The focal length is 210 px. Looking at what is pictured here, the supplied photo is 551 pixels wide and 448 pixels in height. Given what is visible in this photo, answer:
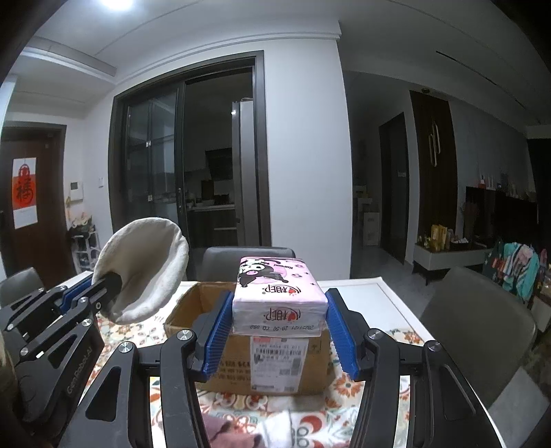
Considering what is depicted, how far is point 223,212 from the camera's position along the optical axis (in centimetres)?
343.7

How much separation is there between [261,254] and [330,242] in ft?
2.79

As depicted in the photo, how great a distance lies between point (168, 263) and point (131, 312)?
0.175 feet

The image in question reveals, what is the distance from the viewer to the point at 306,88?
4.093 ft

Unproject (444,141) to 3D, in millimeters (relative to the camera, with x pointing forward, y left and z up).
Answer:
(1823, -2041, 1188)

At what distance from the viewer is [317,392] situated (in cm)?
27.4

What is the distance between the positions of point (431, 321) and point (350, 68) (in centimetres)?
227.5

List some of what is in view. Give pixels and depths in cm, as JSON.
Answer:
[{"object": "pink tissue pack", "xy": [278, 292], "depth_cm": 11.1}, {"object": "box", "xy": [261, 358], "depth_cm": 24.9}]

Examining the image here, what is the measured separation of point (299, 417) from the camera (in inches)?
9.17

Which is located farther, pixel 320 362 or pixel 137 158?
pixel 137 158

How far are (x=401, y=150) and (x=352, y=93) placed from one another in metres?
1.04

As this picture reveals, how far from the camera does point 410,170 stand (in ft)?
7.22

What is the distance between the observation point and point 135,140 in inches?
59.41

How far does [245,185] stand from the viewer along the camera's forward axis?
1.62 metres

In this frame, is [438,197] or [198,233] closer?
[438,197]

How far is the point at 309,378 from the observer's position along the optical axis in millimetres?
261

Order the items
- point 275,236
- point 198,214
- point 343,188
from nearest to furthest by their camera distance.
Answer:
1. point 343,188
2. point 275,236
3. point 198,214

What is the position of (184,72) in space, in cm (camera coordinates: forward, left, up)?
(124.9, 79.3, 138.0)
